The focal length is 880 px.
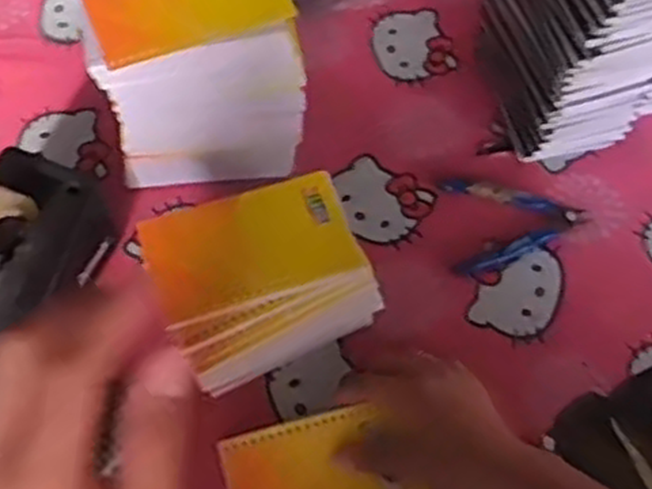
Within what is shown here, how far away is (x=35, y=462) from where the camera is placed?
0.958ft

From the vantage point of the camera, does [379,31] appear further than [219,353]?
Yes

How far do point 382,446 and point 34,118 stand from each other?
40.5 centimetres

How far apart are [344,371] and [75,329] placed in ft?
1.224

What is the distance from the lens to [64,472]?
293 mm

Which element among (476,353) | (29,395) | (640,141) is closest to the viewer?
(29,395)

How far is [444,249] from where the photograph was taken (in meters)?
0.705

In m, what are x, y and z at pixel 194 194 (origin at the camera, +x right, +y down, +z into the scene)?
(-0.107, -0.041, 0.717)

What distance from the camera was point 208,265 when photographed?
1.857 ft

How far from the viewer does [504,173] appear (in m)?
0.737

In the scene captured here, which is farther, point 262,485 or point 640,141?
point 640,141

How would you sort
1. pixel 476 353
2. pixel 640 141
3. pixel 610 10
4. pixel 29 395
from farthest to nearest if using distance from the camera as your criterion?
pixel 640 141 > pixel 476 353 > pixel 610 10 > pixel 29 395

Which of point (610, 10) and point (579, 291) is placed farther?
point (579, 291)

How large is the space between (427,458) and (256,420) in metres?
0.126

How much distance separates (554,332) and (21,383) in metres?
0.475

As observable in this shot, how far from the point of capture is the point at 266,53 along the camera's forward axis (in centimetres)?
59.2

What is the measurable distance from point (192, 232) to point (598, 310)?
32.7 centimetres

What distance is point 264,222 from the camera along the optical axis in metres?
0.583

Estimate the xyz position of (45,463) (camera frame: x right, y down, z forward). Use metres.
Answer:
(-0.092, 0.072, 0.292)

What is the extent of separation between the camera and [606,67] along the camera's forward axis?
0.631m

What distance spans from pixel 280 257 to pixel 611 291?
285 millimetres

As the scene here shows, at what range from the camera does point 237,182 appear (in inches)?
28.26

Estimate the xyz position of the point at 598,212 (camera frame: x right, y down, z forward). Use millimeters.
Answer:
(227, -27, 726)
